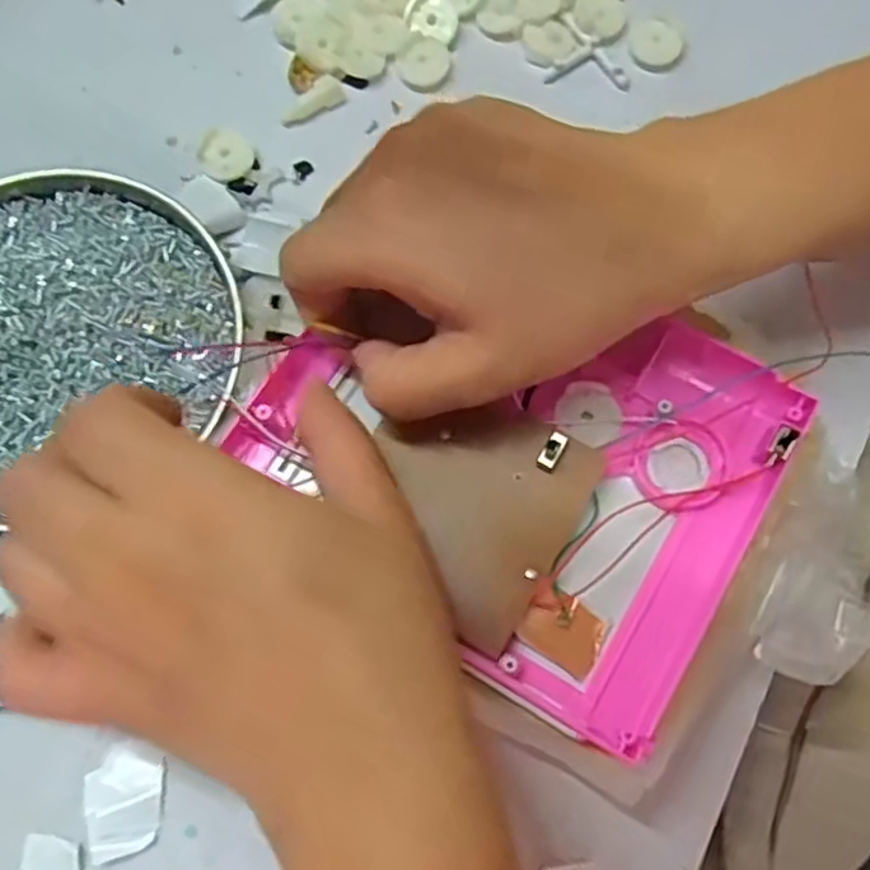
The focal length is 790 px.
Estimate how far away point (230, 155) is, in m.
0.328
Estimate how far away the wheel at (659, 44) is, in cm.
35.0
